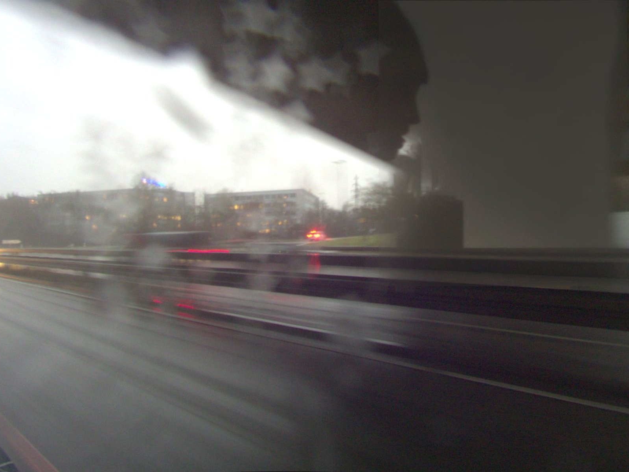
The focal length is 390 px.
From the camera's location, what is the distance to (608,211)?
16305 mm

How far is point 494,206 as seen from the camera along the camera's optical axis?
33.6 meters

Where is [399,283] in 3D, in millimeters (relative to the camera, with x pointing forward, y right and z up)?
(6776, 1419, -784)

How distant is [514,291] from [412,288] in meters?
1.32

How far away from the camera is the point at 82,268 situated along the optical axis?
12.8 meters

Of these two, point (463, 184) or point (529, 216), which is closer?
point (463, 184)

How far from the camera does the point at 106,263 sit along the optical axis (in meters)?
13.6

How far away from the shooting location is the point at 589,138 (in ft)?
47.2

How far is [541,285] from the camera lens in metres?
5.45

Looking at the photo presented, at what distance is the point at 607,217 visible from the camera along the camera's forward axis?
16.1 metres

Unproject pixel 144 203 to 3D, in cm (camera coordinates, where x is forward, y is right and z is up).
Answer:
(6935, -3106, 567)

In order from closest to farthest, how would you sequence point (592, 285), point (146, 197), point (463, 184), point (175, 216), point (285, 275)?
point (592, 285)
point (285, 275)
point (463, 184)
point (146, 197)
point (175, 216)

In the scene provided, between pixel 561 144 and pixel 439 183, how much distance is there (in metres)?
5.62

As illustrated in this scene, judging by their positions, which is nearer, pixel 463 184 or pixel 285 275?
pixel 285 275

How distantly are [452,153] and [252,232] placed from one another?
186 ft

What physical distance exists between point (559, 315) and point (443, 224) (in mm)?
15808

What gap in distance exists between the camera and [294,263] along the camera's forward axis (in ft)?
24.7

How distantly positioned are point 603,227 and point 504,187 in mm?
17660

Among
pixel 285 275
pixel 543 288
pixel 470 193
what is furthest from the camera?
pixel 470 193

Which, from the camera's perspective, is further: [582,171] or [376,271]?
[582,171]

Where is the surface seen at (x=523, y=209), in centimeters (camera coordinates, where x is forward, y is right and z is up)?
(3229, 1634, 202)

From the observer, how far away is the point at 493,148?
810 inches

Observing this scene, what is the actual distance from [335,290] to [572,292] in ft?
10.8
